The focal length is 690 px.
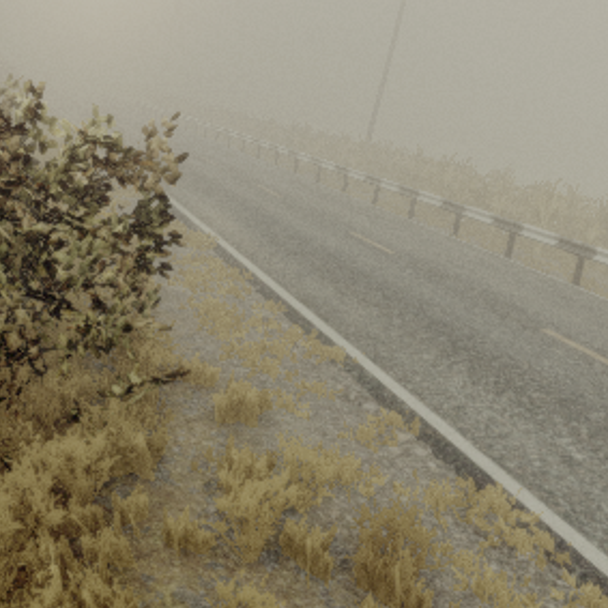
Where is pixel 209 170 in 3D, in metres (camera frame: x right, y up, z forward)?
(-3.24, 4.58, 22.88)

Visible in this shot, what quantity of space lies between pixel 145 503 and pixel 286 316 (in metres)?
5.32

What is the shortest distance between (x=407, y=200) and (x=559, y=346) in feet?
50.3

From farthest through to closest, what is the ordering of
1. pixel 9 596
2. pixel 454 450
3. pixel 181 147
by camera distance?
1. pixel 181 147
2. pixel 454 450
3. pixel 9 596

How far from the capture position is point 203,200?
17457 millimetres

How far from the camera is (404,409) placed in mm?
8051

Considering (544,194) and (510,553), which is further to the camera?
(544,194)

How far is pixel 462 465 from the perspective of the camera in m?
7.19

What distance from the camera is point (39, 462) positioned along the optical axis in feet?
16.1

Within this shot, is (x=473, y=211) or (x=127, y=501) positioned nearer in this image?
(x=127, y=501)

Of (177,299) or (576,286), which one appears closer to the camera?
(177,299)

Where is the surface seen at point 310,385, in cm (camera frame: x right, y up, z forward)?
(0, -84, 813)

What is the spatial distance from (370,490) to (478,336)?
15.6 ft

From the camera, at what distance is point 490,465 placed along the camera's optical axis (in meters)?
7.17

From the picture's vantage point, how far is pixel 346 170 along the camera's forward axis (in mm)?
24219

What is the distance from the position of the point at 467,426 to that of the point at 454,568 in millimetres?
2302

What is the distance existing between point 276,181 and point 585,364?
14.4 metres

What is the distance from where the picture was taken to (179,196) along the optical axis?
17651mm

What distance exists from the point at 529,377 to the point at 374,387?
2122mm

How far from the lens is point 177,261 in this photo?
12306 mm

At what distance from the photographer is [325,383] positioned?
8411mm

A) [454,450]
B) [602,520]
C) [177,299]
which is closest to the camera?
[602,520]

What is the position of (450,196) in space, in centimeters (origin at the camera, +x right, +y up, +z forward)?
(459, 369, 2351)
